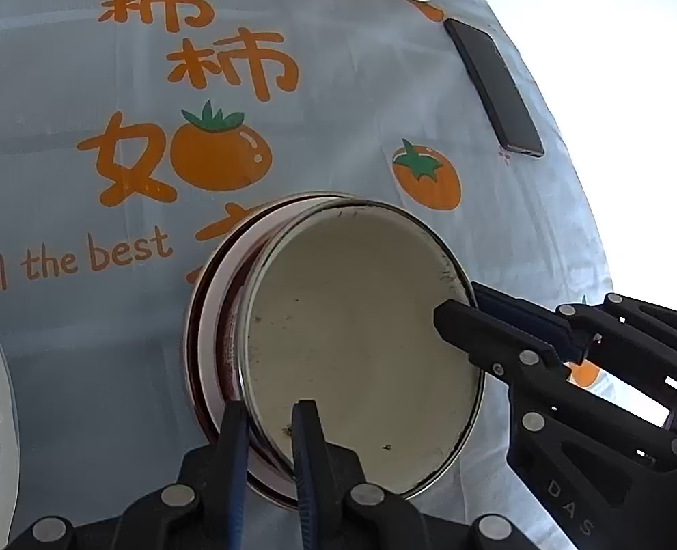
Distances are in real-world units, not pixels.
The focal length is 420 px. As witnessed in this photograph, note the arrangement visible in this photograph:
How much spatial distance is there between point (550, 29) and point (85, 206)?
752 millimetres

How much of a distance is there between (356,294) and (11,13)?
284 millimetres

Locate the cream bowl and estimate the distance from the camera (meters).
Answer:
(357,341), 0.176 meters

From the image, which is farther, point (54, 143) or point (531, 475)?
point (54, 143)

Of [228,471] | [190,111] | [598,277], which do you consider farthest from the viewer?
[598,277]

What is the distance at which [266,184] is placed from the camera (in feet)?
0.741

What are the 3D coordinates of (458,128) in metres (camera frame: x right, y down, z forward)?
(0.104, -0.123, 0.330)

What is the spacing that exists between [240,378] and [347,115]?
0.212 m

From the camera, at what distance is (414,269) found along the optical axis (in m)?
0.171

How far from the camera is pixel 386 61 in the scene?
31.1 centimetres

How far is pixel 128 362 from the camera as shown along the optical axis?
169 mm

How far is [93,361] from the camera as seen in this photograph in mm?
161

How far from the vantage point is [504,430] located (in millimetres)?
272

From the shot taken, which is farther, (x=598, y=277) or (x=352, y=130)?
(x=598, y=277)

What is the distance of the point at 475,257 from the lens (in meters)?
0.295

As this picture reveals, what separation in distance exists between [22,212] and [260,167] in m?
0.130

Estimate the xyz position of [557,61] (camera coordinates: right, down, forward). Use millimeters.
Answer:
(392, -367, 588)

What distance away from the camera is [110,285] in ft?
0.566
